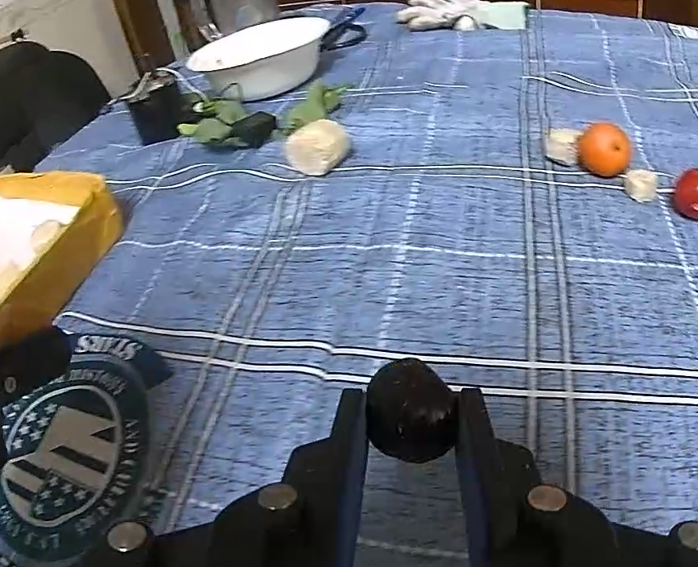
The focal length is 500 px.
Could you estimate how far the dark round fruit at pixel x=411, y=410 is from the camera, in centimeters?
11.0
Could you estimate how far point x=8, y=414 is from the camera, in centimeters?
23.8
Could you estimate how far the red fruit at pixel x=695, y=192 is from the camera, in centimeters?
23.1
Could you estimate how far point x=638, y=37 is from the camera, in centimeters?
41.8
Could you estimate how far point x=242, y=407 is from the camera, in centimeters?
21.9
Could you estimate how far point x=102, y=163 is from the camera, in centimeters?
44.7
